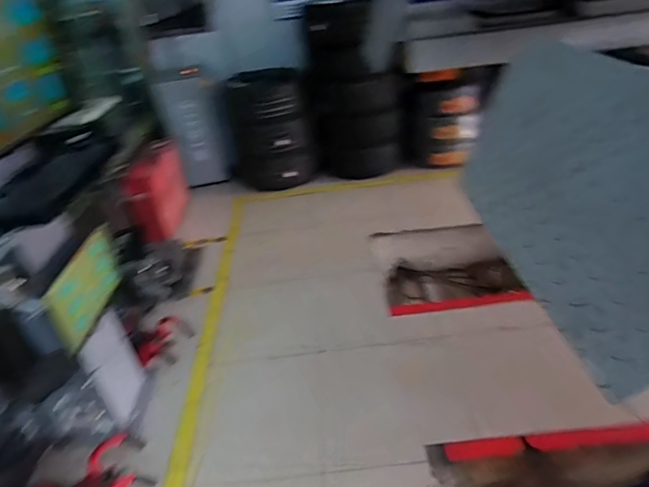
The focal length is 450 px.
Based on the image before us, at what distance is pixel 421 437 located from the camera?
82.33 inches

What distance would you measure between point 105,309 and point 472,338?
1549 millimetres

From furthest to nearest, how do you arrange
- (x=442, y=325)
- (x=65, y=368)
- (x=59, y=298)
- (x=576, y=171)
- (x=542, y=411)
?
1. (x=442, y=325)
2. (x=542, y=411)
3. (x=65, y=368)
4. (x=59, y=298)
5. (x=576, y=171)

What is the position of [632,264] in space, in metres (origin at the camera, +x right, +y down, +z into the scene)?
(0.336, 0.023, 0.485)

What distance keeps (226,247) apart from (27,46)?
161.9 cm

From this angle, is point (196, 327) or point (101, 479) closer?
point (101, 479)

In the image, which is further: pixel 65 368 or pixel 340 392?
pixel 340 392

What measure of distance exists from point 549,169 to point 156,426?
170.8 centimetres

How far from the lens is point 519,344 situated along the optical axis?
187.8cm

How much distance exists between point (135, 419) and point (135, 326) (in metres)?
0.525

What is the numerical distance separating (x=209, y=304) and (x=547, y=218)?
2.047 metres

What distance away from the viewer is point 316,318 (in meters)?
2.271

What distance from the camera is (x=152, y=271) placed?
2126 mm

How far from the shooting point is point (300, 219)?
2553 mm

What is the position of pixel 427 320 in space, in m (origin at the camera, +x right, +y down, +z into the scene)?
(0.483, 0.361, 2.092)

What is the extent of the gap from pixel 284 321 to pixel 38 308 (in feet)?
3.998

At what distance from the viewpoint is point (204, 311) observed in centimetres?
236.2

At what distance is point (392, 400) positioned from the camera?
7.061 feet

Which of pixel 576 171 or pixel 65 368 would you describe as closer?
pixel 576 171

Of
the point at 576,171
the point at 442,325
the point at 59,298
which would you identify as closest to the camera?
the point at 576,171

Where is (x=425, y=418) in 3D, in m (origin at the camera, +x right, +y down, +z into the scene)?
(0.475, 0.825, 2.103)

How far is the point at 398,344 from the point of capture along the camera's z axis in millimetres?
2174

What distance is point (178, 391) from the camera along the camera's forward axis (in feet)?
6.299
